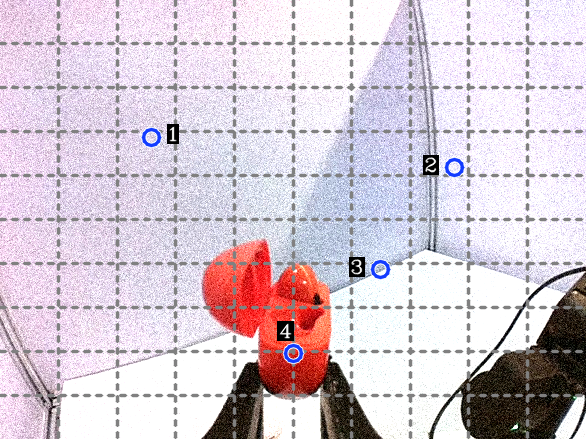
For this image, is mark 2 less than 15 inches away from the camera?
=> nope
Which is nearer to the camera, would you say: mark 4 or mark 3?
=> mark 4
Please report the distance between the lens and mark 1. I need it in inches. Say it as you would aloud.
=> twenty inches
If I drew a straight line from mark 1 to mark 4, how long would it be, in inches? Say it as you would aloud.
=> twenty-one inches
